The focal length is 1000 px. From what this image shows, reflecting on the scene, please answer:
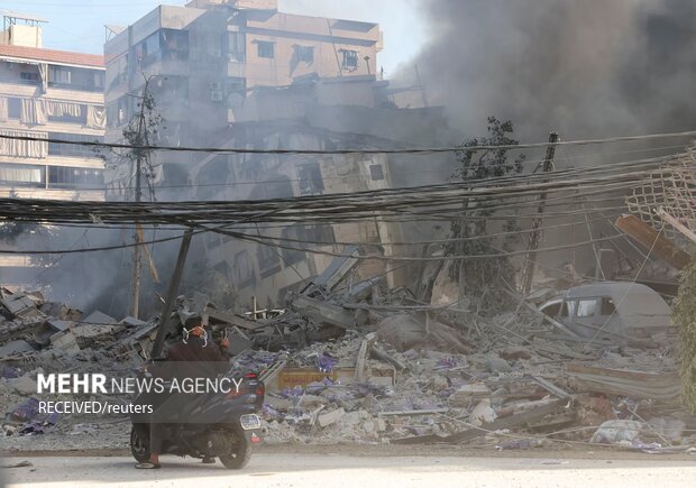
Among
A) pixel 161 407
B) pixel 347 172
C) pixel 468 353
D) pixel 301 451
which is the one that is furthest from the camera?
pixel 347 172

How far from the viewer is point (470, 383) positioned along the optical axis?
15.6 meters

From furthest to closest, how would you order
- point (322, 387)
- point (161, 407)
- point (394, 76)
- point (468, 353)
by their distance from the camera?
point (394, 76), point (468, 353), point (322, 387), point (161, 407)

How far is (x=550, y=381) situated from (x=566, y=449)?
7.99 feet

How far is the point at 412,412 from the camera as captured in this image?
13.8 m

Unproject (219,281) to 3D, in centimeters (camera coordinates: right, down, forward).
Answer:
(-546, 157, 4253)

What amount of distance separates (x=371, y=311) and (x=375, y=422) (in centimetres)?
665

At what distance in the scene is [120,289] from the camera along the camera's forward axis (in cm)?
4625

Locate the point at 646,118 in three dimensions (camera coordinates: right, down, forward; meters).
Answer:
(10.65, -4.49, 35.78)

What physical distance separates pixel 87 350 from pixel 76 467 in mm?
10931

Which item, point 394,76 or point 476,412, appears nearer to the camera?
point 476,412

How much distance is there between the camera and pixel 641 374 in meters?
13.8

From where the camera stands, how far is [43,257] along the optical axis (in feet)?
169

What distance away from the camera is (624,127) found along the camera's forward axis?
35906 mm

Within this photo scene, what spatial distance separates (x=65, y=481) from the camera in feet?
27.5

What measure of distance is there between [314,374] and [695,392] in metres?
6.52

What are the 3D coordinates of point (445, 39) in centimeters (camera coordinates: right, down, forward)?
(388, -817, 4006)

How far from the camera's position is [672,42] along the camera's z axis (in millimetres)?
36156

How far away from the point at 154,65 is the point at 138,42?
3568mm

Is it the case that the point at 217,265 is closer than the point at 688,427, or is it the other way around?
the point at 688,427

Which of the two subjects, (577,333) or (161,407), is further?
(577,333)

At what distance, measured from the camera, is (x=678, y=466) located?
10.0 metres

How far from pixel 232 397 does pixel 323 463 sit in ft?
5.89
